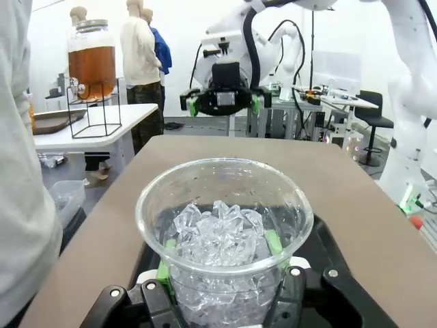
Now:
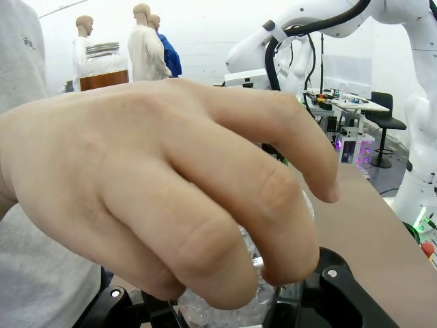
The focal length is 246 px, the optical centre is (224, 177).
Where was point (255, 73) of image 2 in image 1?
[230, 33]
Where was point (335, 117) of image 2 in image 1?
[323, 113]
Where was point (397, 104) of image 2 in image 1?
[387, 104]
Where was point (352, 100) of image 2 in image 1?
[341, 96]
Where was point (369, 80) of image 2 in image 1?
[357, 76]
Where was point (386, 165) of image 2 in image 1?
[374, 163]
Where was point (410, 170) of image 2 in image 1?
[394, 147]
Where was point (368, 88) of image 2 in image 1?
[357, 83]
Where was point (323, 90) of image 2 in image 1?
[313, 87]
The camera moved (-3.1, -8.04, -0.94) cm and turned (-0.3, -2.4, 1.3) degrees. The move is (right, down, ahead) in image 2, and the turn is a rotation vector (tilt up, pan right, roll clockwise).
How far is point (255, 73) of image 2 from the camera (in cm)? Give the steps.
In image 1: (230, 33)
Lens distortion: too large to triangulate
Depth: about 40.6 cm
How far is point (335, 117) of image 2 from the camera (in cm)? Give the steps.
In image 1: (323, 113)
Lens distortion: too large to triangulate
Depth: about 214.1 cm
